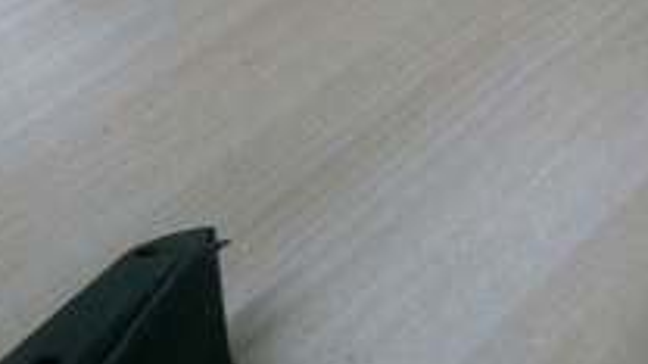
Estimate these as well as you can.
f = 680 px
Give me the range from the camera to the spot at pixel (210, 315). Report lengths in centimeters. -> 8.6 centimeters
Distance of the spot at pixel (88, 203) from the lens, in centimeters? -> 12.5 centimeters
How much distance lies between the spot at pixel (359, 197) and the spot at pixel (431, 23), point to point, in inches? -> 1.7 inches
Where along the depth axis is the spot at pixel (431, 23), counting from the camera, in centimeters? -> 13.8 centimeters
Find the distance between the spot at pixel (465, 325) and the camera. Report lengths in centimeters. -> 10.4 centimeters
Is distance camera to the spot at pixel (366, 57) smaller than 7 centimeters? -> No
